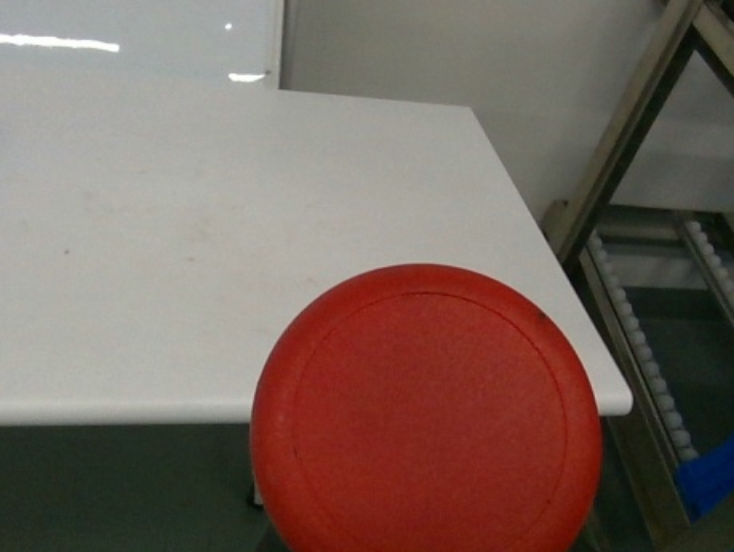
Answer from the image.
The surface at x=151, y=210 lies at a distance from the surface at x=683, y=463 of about 94.5 centimeters.
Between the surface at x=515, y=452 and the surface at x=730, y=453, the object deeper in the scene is the surface at x=730, y=453.
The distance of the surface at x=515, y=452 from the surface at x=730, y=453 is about 109.6 centimeters.
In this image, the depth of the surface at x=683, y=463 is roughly 107.1 centimeters.
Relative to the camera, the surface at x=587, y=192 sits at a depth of 128.3 centimeters.
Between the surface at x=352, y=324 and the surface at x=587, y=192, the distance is 129.7 centimeters.
